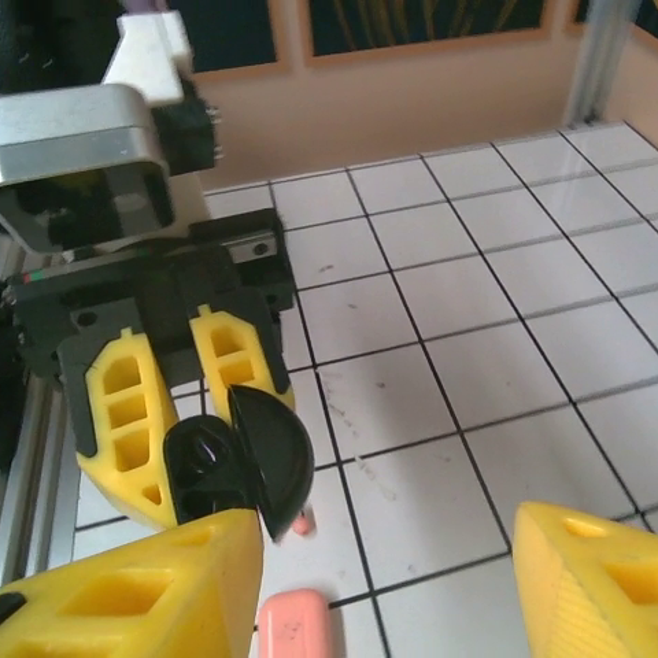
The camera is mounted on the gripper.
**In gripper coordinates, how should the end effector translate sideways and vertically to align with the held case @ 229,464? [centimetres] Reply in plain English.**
To center the held case @ 229,464 on the tool axis, the gripper moves 4.3 cm left and 2.8 cm down.

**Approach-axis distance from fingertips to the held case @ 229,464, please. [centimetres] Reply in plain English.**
The forward offset of the held case @ 229,464 from the gripper's fingertips along the gripper's pointing direction is 5.1 cm.

